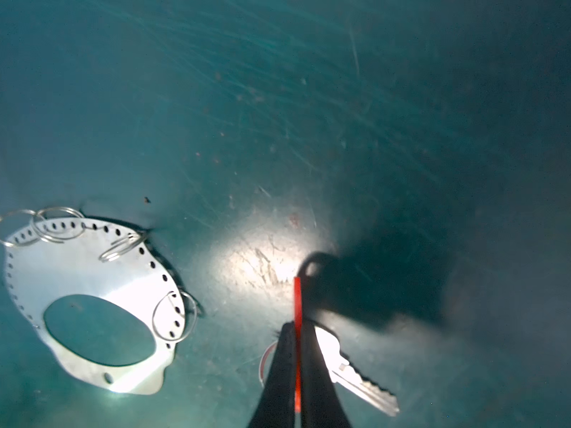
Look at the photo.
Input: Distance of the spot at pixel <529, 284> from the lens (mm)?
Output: Approximately 80 millimetres
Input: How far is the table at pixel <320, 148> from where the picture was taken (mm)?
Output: Approximately 92 millimetres
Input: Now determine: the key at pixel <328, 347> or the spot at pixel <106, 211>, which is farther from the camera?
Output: The spot at pixel <106, 211>
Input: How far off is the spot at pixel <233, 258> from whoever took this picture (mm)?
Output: Approximately 120 millimetres
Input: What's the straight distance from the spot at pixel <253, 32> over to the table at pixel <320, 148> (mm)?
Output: Approximately 50 millimetres
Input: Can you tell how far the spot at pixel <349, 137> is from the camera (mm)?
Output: Approximately 88 millimetres
